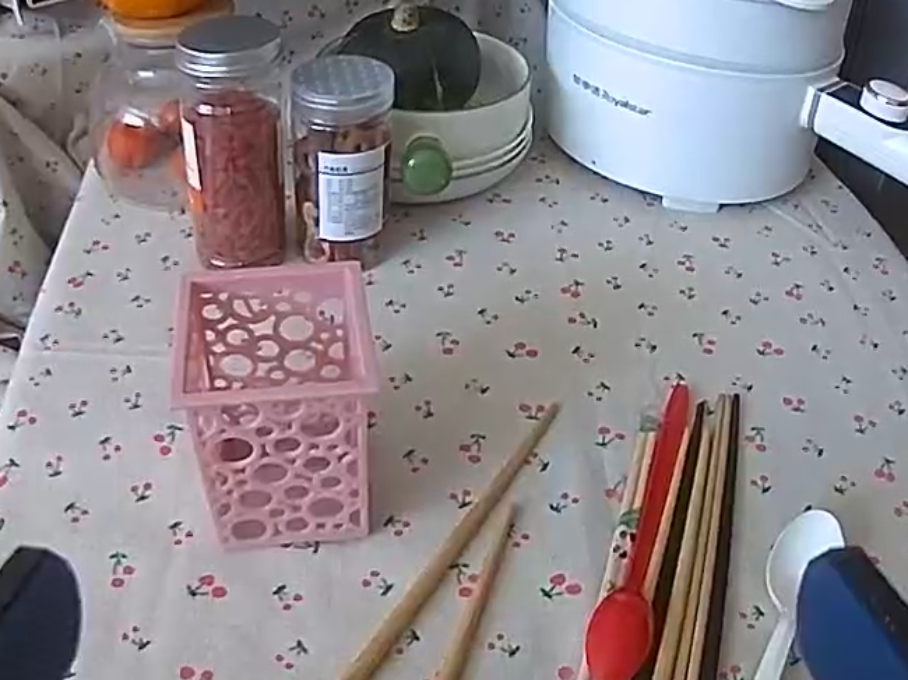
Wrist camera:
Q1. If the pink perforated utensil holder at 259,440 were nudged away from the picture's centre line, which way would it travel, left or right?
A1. Left

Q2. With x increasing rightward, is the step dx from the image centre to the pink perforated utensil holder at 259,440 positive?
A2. No

